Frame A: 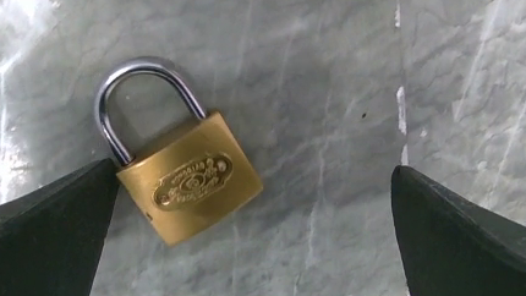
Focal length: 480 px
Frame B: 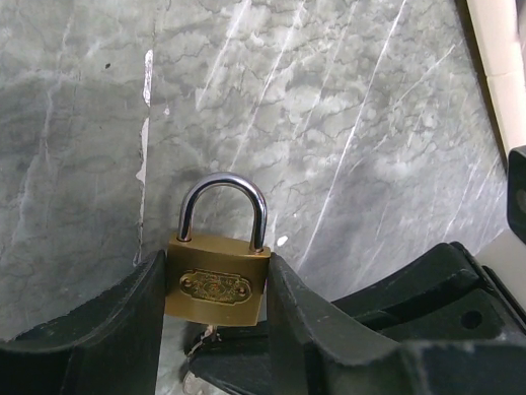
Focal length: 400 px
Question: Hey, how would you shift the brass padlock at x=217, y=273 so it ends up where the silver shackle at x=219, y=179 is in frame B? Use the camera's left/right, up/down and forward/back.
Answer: 0.1 centimetres to the right, 3.3 centimetres up, 0.8 centimetres back.

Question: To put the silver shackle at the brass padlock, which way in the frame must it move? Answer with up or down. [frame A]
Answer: Down.

